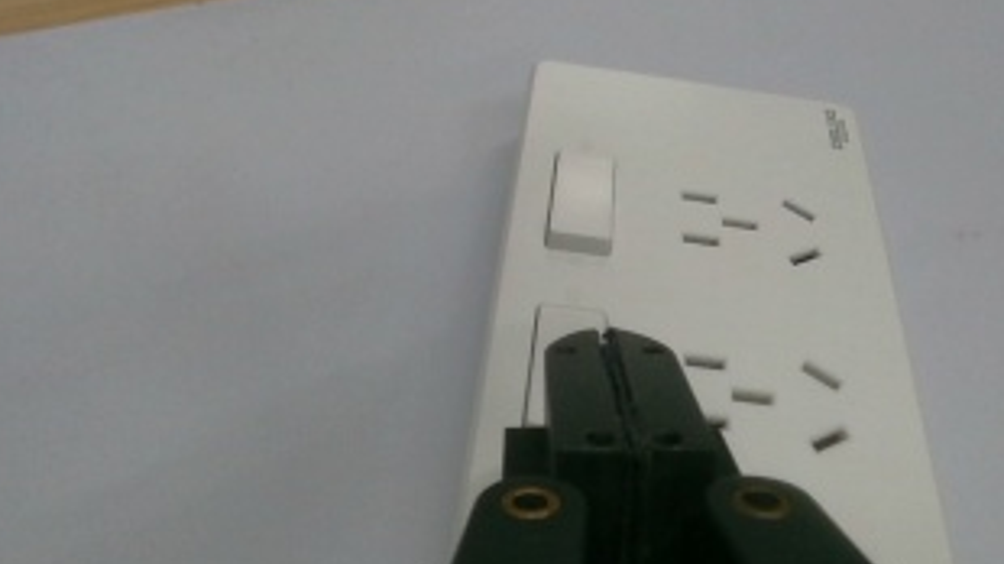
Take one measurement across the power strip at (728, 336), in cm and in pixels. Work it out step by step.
Real span ≈ 8.4 cm
Edges: (495, 297), (907, 366)
Apparent span = √((907 - 495)² + (366 - 297)²) = 418 px
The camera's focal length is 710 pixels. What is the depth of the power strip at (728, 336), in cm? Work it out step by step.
Distance from the camera = focal length · real span / apparent span = 710 · 8.4 / 418 = 14.3 cm
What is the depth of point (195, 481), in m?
0.140
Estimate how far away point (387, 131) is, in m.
0.197
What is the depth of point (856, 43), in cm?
24.1
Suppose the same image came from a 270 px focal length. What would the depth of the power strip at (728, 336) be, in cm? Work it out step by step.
Distance from the camera = focal length · real span / apparent span = 270 · 8.4 / 418 = 5.4 cm
